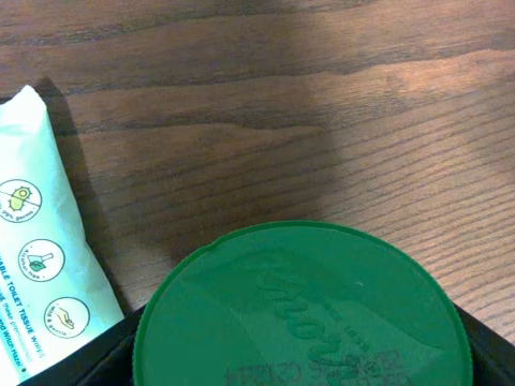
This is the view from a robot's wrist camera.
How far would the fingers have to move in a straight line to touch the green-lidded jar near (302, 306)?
~3.0 centimetres
